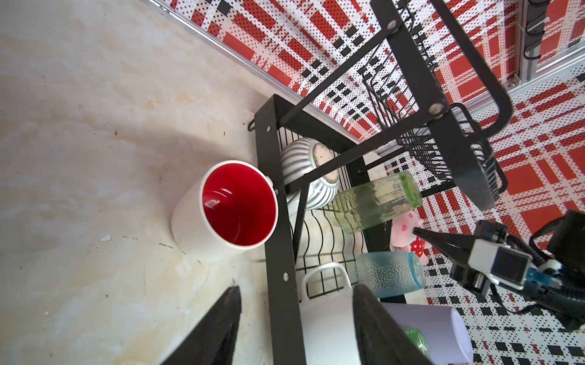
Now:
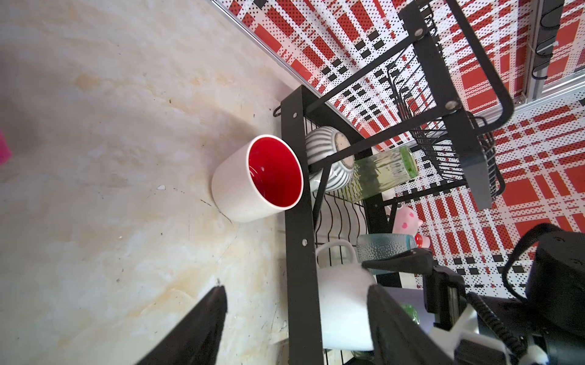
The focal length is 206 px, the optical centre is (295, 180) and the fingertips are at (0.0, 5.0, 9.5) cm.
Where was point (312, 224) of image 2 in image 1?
[293, 254]
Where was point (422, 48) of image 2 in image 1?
[397, 42]
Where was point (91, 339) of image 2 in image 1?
out of view
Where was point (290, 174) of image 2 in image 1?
[261, 201]
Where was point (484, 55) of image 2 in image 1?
[468, 42]
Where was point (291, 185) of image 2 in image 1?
[263, 215]
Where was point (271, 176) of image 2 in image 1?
[241, 204]
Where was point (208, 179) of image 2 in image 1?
[168, 217]
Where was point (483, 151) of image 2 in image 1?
[480, 163]
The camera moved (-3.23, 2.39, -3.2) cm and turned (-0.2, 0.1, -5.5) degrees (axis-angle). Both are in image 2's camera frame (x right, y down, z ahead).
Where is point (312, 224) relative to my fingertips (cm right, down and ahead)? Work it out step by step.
Match in image 1: (293, 254)
Lens distortion: small
Without the rotation = (293, 254) rotated by (0.2, -0.1, 5.5) degrees = (286, 253)
Shift in y = 253 - 224 = 29 px
Pixels from centre = 253 - 180 = 73 px
Depth = (focal length · move down - pixels from centre · move ahead) / shift = (206 · 2.39 - 73 · (-3.2)) / 29 = (492.34 - (-233.6)) / 29 = 725.94 / 29 = 25.0 cm
Right of the camera ≈ 2.1 cm
Down from the camera ≈ 5.0 cm
From the fingertips = (right, down, depth) - fingertips = (2.1, 5.0, 25.0) - (0.0, 5.0, 9.5) = (2.1, 0.0, 15.5) cm
If I closed now, would that point be between the fingertips? no
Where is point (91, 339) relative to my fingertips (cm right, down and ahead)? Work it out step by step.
Match in image 1: out of view, so can't triangulate
Depth ≈ 14.9 cm
Right of the camera ≈ -14.9 cm
Down from the camera ≈ 10.9 cm
From the fingertips = (right, down, depth) - fingertips = (-14.9, 10.9, 14.9) - (0.0, 5.0, 9.5) = (-14.9, 5.9, 5.4) cm
If I closed now, would that point be between the fingertips? no
